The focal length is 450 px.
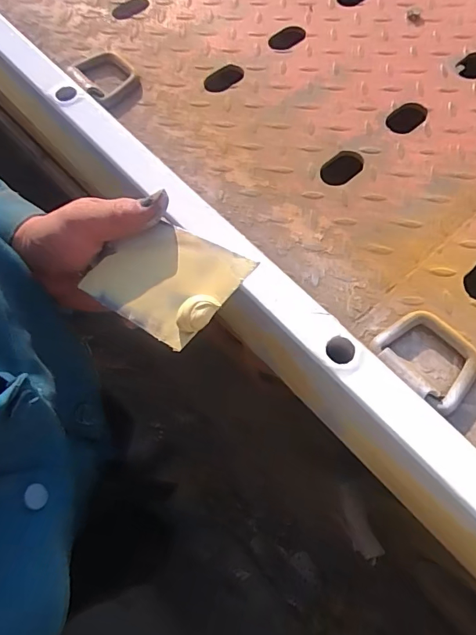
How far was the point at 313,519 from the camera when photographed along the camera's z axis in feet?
4.487

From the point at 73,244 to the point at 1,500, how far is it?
17.8cm

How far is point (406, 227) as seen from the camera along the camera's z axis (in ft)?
1.529

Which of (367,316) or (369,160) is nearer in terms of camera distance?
(367,316)

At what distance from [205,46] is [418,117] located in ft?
0.963

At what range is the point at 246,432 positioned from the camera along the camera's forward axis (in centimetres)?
145.7

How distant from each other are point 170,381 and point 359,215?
115.6 cm

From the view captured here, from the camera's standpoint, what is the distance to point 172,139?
1.735ft

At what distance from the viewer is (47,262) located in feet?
1.152

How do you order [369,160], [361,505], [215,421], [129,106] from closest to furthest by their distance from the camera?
[369,160], [129,106], [361,505], [215,421]

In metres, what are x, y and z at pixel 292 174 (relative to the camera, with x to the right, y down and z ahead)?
(0.060, -0.158, 0.499)

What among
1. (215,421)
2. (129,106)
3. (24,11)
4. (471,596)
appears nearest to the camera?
(129,106)

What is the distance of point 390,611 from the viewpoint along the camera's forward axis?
1.214m

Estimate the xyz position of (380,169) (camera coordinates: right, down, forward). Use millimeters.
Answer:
(157, -163, 498)

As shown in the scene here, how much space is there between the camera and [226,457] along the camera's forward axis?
4.666ft

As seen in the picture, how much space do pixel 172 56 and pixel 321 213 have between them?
31.2cm

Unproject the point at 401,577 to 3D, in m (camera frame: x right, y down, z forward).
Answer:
(0.454, 0.723, 1.252)

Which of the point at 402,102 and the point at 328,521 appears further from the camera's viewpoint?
the point at 328,521

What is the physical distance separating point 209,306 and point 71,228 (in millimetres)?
126

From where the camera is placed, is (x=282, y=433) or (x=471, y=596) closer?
(x=471, y=596)

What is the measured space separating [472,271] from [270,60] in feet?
1.202

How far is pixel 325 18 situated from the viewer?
61.0cm

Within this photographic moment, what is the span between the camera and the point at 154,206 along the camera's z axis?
1.036 ft
